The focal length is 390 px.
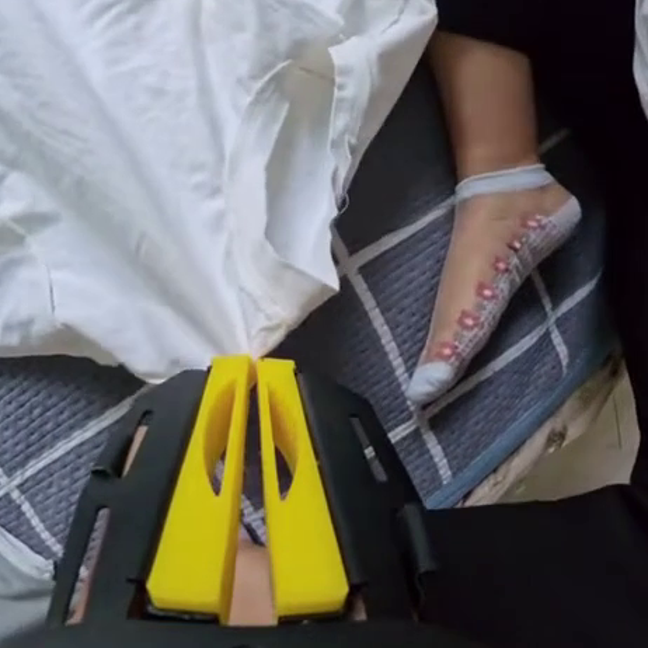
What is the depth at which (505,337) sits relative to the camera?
1.329 feet

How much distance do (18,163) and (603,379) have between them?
0.726m

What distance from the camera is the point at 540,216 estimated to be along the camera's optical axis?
336 millimetres

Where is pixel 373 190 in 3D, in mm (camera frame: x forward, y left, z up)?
(358, -48, 123)

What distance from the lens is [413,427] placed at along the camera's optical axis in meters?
0.389

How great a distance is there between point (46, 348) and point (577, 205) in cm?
50.1

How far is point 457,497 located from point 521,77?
0.433m

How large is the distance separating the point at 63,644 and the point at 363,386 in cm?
34.0

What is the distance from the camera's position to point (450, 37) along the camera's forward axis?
0.300m

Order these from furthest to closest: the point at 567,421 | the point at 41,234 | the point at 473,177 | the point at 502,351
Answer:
the point at 567,421, the point at 502,351, the point at 473,177, the point at 41,234

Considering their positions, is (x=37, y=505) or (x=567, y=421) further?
(x=567, y=421)

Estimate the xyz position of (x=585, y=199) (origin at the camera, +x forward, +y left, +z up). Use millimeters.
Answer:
(426, -326, 155)

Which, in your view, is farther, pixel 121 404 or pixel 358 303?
pixel 358 303

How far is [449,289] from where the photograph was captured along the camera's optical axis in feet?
1.145

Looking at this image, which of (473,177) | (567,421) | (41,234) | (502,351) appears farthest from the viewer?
(567,421)

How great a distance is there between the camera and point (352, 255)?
0.357 m

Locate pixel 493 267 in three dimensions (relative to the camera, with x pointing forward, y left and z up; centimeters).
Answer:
(33.4, -14.9, 5.1)

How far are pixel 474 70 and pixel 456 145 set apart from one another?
0.076 m

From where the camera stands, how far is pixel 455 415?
0.400 meters

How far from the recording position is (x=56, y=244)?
26.2cm

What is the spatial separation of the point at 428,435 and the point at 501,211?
0.227 meters

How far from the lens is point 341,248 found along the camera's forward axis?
0.350 metres
